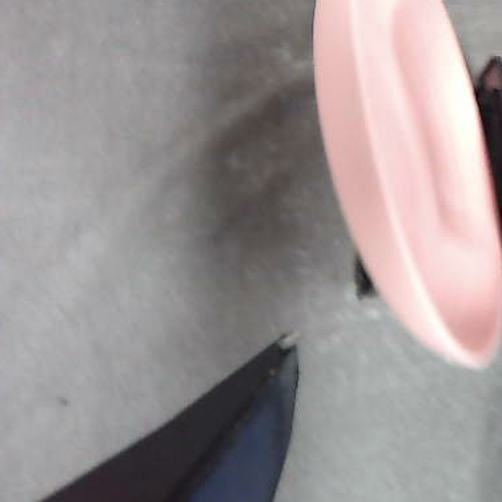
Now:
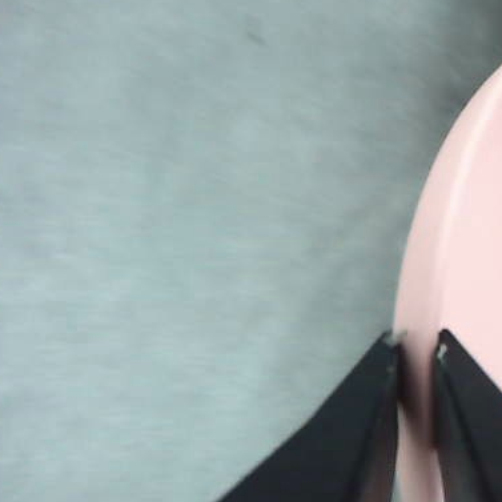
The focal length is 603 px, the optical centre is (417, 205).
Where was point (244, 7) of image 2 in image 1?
out of view
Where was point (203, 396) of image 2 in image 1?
[5, 315]
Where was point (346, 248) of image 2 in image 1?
[175, 162]
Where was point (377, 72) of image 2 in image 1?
[205, 4]
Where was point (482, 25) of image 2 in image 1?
out of view
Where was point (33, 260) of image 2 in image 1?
out of view
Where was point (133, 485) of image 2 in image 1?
out of view
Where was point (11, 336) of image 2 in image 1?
out of view
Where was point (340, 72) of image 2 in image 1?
[166, 1]
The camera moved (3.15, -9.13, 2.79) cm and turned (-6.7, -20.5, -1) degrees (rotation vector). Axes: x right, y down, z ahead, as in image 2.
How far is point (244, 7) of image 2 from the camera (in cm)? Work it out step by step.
Same point in image 1: out of view, so can't triangulate
Estimated depth: about 36.3 cm
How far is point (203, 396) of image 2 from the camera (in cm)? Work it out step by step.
Same point in image 1: (5, 315)
Lens distortion: small
Without the rotation = (5, 315) rotated by (6.7, 20.5, 1) degrees = (271, 227)
Disparity in y = 227 - 396 = -169 px
Pixels from centre = 227 - 205 = 22 px
Depth = (focal length * move down - pixels from centre * move ahead) / disparity = (603 * (-9.13) - 22 * 2.79) / (-169) = (-5505.39 - 61.38) / (-169) = -5566.77 / (-169) = 32.9 cm
